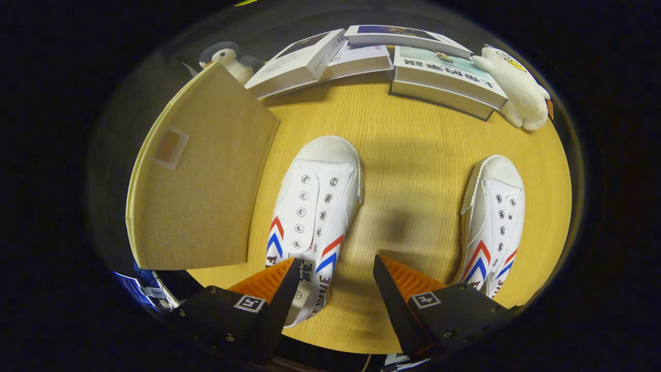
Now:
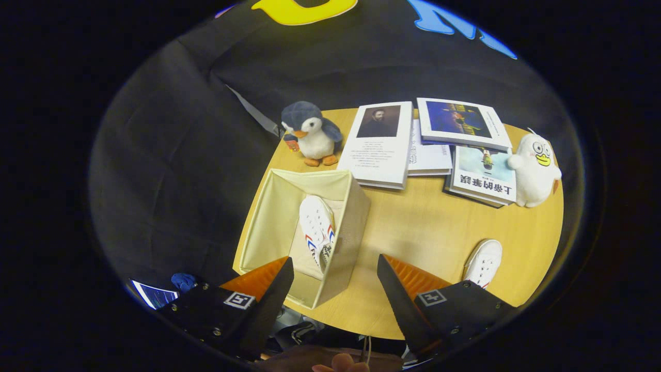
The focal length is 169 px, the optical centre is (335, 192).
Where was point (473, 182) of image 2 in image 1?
[427, 65]
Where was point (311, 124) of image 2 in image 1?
[221, 54]
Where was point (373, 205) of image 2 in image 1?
[282, 124]
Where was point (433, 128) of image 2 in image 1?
[359, 32]
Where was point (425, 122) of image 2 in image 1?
[353, 30]
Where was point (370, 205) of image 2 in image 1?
[276, 124]
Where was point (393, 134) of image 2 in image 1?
[313, 44]
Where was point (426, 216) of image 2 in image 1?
[364, 125]
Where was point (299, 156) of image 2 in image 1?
hidden
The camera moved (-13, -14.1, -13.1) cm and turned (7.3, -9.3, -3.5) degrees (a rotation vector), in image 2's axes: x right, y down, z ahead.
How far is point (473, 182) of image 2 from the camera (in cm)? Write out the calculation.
Same point in image 1: (427, 65)
Lens distortion: too large to triangulate
Depth by eye ≈ 26.7 cm
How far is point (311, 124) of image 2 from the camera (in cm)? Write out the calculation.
Same point in image 1: (221, 54)
Lens distortion: too large to triangulate
Depth by eye ≈ 36.8 cm
